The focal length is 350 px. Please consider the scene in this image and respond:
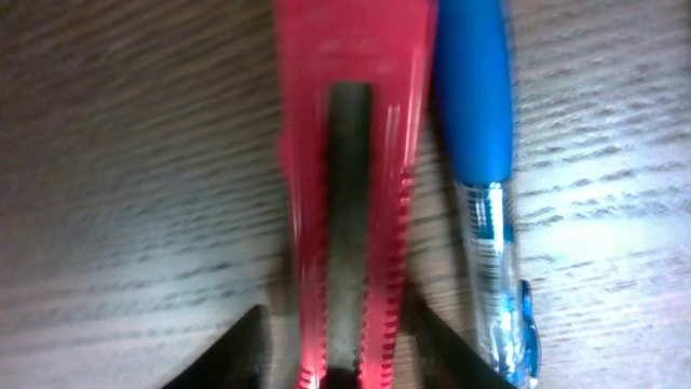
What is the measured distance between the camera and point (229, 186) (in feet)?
0.27

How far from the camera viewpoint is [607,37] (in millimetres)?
60

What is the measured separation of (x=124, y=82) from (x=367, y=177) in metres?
0.05

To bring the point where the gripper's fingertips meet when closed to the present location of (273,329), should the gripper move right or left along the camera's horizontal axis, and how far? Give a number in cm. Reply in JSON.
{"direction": "left", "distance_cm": 2.0}

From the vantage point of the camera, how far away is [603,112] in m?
0.07

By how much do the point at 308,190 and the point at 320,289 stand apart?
24 mm

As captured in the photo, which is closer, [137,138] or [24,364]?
[137,138]

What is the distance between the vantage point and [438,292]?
91 millimetres

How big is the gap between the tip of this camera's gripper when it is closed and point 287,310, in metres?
0.02

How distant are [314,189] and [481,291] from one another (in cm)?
4.6

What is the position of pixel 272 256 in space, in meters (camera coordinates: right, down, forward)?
(-0.018, 0.016, 0.090)

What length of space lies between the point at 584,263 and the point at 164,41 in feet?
0.34

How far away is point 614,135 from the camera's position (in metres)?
0.07

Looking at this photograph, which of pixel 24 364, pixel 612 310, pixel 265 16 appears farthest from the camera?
pixel 24 364

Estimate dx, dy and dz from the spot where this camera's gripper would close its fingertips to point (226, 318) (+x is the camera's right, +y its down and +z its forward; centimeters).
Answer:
(-3.4, 0.2, 0.8)

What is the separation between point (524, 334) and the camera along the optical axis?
87 mm

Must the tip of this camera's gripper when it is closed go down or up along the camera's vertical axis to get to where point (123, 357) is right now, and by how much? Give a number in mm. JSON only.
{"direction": "down", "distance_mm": 20}

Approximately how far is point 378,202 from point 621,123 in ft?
0.16

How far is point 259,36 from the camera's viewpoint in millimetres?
65

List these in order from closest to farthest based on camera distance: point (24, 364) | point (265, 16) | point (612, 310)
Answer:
point (265, 16), point (612, 310), point (24, 364)

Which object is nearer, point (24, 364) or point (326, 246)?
point (326, 246)

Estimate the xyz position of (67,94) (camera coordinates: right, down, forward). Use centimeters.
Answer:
(-5.8, -2.1, 7.4)

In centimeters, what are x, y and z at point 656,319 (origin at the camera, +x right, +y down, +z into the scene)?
(8.1, 3.2, 8.9)

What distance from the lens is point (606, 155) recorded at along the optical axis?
0.07m

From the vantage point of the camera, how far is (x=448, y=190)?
0.251ft

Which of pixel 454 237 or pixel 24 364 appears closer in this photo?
pixel 454 237
